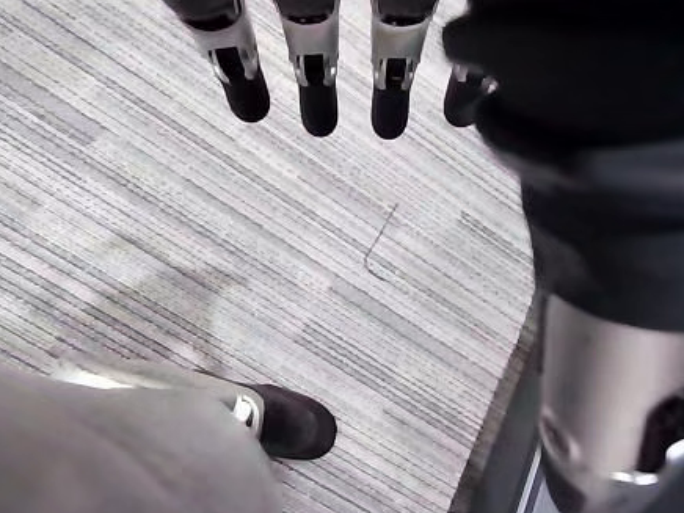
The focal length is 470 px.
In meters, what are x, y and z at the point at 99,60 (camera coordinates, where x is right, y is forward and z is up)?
(-0.280, 0.565, 0.228)

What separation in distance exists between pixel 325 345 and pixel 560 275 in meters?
0.505

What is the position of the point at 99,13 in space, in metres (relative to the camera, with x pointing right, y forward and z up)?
(-0.286, 0.575, 0.289)

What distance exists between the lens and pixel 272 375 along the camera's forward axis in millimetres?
541

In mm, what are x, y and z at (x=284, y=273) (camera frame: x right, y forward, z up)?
(-67, 570, -20)

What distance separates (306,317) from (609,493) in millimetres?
485

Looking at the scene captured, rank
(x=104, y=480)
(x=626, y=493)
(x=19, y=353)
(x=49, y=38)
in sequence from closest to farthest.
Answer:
(x=626, y=493)
(x=104, y=480)
(x=19, y=353)
(x=49, y=38)

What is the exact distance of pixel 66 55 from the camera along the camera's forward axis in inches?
21.84

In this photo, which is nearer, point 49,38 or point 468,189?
point 49,38

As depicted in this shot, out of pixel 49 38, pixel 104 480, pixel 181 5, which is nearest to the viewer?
pixel 181 5

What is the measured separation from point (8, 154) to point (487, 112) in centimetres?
58.9

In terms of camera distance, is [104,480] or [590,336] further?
[104,480]

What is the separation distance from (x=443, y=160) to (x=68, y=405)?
0.586m

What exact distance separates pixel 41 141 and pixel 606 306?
600mm

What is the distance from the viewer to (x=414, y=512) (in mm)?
546

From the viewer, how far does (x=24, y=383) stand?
0.156 metres

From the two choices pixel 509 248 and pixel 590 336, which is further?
pixel 509 248

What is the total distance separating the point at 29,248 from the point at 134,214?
10.3 centimetres

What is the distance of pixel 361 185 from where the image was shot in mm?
624

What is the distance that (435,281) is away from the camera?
0.620 m

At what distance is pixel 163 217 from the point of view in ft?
1.800

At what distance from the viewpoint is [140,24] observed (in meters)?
0.586

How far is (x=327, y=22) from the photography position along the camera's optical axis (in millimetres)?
138
